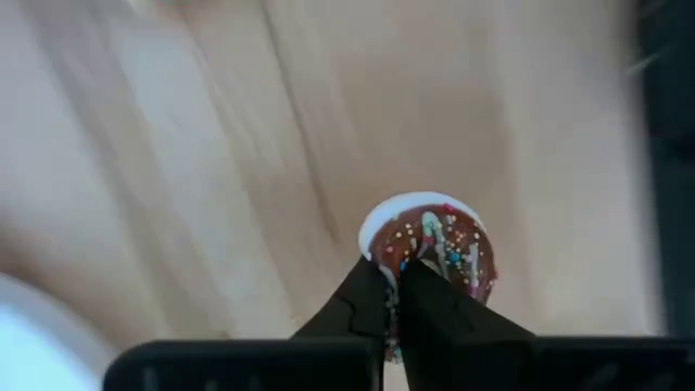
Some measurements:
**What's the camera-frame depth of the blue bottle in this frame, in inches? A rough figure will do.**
not in view

